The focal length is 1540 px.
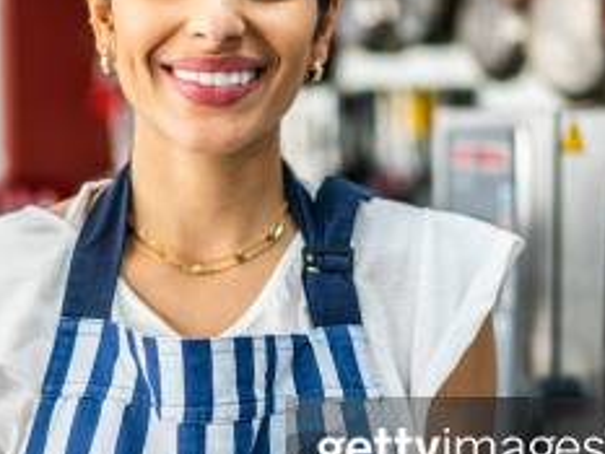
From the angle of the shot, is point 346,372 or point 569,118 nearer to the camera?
point 346,372

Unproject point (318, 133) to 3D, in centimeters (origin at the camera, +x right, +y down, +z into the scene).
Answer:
(5, -28, 474)

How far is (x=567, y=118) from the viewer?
2057 millimetres

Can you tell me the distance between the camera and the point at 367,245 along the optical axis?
1.25 metres

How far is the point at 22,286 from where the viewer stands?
121 cm

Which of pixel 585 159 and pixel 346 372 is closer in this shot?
pixel 346 372

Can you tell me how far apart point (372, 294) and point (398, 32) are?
3032mm

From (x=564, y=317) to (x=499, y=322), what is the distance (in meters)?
0.13

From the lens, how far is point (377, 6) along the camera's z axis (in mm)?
4350

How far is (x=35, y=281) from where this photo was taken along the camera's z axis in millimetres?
1213

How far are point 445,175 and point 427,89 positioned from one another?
2.09 m

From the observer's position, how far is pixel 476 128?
7.37 ft

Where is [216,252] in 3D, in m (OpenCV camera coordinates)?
(-0.07, 0.02, 1.25)

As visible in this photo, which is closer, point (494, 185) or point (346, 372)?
point (346, 372)

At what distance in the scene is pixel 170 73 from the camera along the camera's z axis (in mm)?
1116

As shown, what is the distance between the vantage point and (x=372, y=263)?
1.24 metres

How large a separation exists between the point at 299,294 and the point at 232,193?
10 cm

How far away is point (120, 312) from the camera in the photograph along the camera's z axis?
121 centimetres

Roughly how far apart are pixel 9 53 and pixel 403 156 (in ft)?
8.85

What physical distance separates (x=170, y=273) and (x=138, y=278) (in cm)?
3

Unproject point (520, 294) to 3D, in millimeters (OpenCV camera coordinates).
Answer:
(297, 93, 2150)
